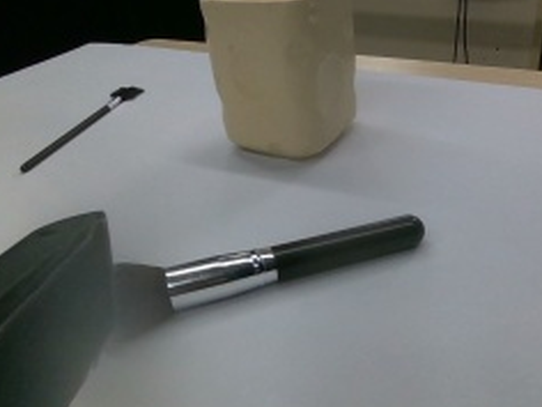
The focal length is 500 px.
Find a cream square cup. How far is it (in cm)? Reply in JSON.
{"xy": [279, 17], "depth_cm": 28.9}
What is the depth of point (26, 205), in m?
0.33
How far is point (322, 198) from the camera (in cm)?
30.5
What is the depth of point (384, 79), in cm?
46.1
